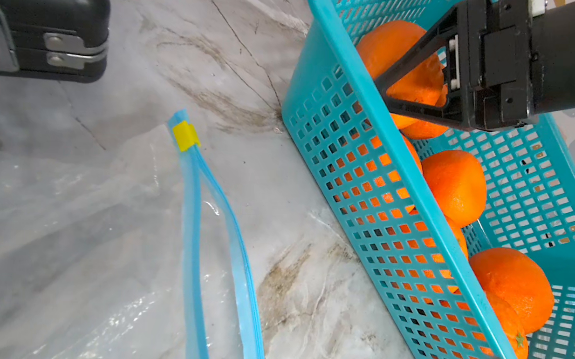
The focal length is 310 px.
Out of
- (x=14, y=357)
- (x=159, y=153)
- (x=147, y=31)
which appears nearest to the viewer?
(x=14, y=357)

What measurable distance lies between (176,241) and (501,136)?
0.336m

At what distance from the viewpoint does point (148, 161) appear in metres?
0.193

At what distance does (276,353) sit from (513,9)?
222 millimetres

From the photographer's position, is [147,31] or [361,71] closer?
[361,71]

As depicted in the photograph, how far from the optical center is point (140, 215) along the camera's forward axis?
0.595 feet

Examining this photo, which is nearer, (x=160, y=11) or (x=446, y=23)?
(x=446, y=23)

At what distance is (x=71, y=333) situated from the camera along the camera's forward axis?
0.150 metres

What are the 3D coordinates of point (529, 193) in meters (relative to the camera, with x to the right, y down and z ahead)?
(0.269, 0.015, 0.328)

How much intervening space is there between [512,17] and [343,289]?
189mm

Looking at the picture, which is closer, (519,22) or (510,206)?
(519,22)

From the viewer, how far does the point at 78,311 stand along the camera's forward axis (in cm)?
15.5

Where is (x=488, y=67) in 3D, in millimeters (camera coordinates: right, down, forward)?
(104, -53, 159)

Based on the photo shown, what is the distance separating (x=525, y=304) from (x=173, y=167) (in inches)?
11.54

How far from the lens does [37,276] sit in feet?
0.497

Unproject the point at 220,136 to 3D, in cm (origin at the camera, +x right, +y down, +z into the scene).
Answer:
(-4.5, -2.6, 22.2)

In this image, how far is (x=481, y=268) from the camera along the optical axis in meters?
0.273

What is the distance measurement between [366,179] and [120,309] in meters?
0.153

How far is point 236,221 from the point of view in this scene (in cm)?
20.4

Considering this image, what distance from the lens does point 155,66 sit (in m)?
0.214

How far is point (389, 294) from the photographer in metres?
0.237

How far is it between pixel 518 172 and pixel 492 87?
22.1cm

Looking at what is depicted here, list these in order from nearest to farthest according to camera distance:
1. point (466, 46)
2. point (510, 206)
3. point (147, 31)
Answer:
point (466, 46)
point (147, 31)
point (510, 206)
